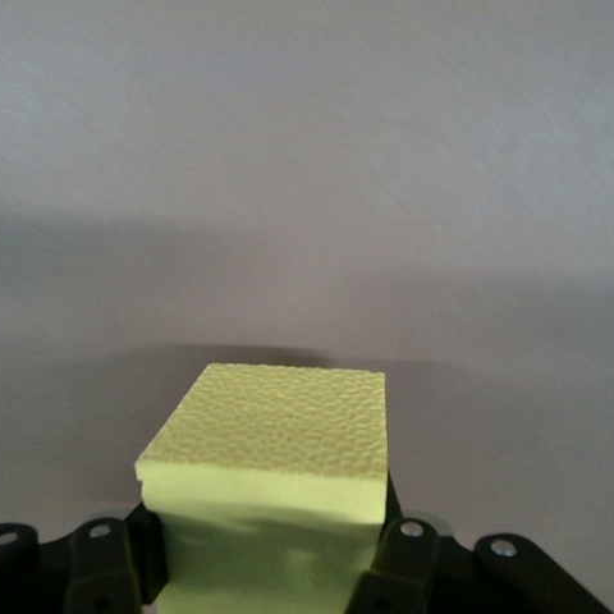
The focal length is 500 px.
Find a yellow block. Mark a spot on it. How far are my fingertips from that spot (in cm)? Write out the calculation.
Where the fingertips would meet: at (281, 500), depth ≈ 16.4 cm
Yellow block: at (264, 472), depth ≈ 11.5 cm
Ahead = object depth - fingertip depth = 11.5 - 16.4 = -4.9 cm
Right of the fingertips ≈ -0.1 cm
Down from the fingertips ≈ -2.5 cm
Total distance = sqrt(ahead^2 + right^2 + down^2) = sqrt((-4.9)^2 + (-0.1)^2 + (-2.5)^2) = 5.5 cm
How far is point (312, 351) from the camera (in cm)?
21.0
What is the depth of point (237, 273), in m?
0.20
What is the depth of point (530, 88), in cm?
18.7
